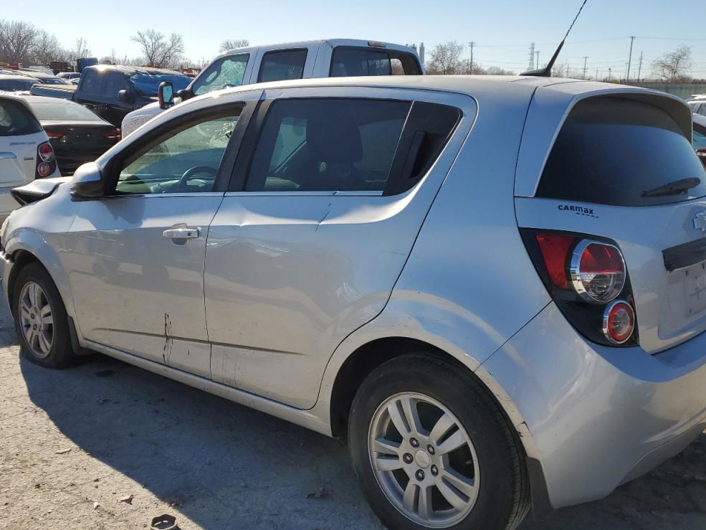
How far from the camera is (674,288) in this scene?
2761 millimetres

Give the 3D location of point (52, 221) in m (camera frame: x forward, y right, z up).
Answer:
(4.49, -1.83, 0.26)

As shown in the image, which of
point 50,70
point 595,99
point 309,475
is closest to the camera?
point 595,99

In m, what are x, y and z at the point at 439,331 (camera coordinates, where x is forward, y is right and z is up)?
(2.68, 0.31, -0.24)

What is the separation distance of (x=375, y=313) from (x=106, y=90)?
50.0 feet

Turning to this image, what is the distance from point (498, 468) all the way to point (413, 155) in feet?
4.07

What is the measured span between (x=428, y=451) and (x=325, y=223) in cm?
101

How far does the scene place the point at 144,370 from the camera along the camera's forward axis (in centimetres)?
487

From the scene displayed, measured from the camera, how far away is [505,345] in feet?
8.33

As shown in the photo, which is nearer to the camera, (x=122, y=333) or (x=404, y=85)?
(x=404, y=85)

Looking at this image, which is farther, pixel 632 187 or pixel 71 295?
pixel 71 295

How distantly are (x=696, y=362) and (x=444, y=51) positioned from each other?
57.5 meters

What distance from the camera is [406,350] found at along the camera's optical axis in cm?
293

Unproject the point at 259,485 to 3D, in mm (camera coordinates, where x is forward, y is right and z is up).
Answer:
(3415, -435, -1022)

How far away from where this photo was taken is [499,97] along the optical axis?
288cm

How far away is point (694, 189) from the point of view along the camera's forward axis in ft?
10.4

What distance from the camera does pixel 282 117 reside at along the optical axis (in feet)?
11.6

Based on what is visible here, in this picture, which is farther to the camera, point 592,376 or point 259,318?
point 259,318

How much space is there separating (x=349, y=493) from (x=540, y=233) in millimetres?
1544

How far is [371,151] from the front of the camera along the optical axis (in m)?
3.16

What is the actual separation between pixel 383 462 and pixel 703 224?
1.61m

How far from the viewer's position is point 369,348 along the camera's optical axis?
10.1 ft

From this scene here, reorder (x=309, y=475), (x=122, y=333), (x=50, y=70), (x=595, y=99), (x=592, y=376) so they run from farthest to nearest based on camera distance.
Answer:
1. (x=50, y=70)
2. (x=122, y=333)
3. (x=309, y=475)
4. (x=595, y=99)
5. (x=592, y=376)
